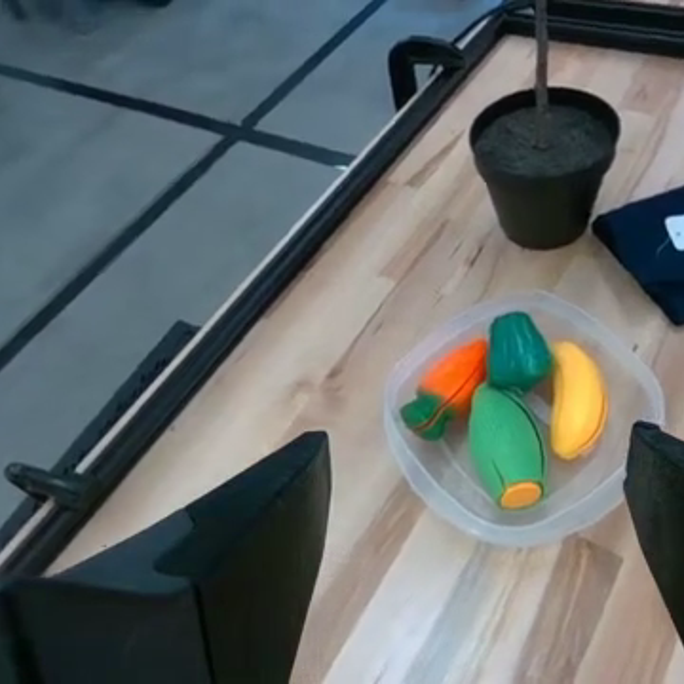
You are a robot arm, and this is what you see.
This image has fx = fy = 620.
Of the orange carrot or the yellow banana, which would a left-moving sweep hit last?
Answer: the orange carrot
If the robot was trying to centre the cucumber, did its aim overshoot to the left?
Answer: yes
If the yellow banana were moved to the other side of the orange carrot, which way would it travel in the picture, left or right?
Answer: left
If you had to nudge the cucumber out of the gripper's reach, which direction, right or left, in the camera frame would you nudge it?
Answer: right
